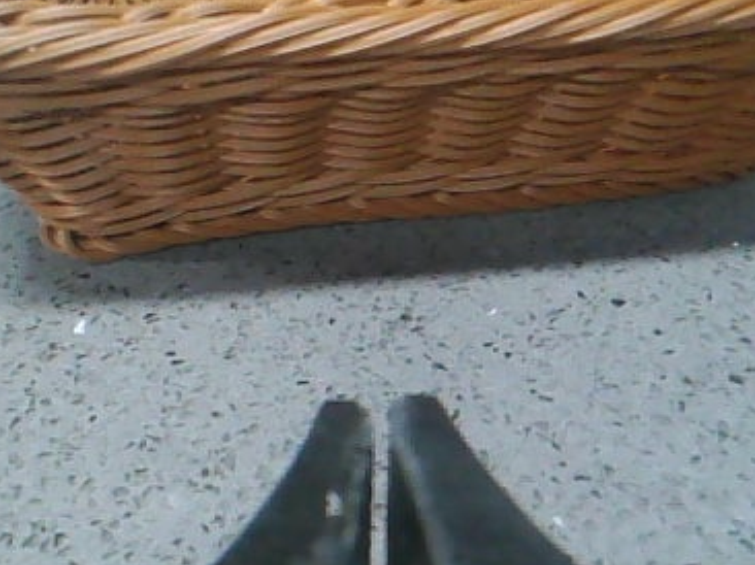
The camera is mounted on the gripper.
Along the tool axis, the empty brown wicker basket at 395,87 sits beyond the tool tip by 9 cm.
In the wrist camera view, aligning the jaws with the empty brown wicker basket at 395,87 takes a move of 1 cm right and 3 cm up.
